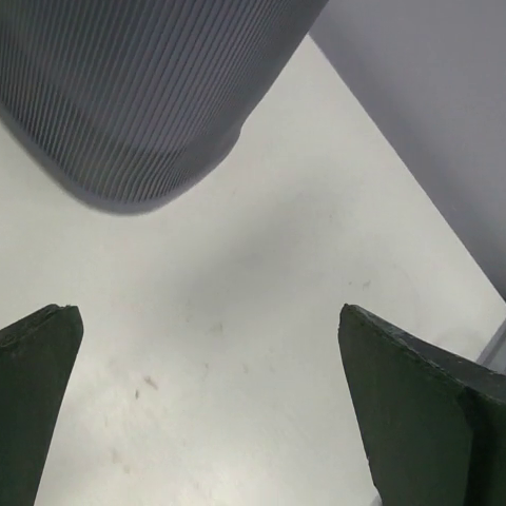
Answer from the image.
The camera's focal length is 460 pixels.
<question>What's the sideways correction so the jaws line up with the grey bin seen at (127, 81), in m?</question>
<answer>I'd say 0.056 m to the left.</answer>
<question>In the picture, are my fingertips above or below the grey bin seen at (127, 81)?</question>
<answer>The fingertips appear below the grey bin seen at (127, 81) in the picture.</answer>
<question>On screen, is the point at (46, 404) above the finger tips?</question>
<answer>No.</answer>
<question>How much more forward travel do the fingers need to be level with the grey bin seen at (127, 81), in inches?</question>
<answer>It's 8.7 in.</answer>
